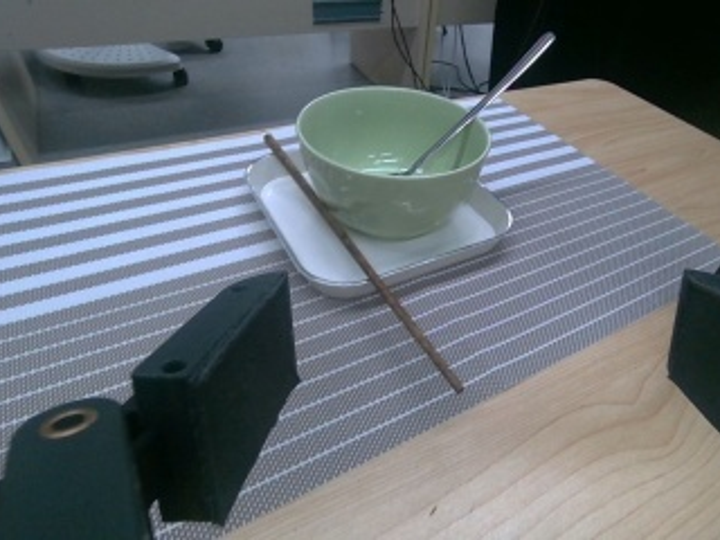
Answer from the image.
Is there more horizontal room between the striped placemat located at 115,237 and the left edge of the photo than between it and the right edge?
no
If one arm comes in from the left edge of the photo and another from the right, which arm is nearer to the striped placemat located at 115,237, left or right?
left
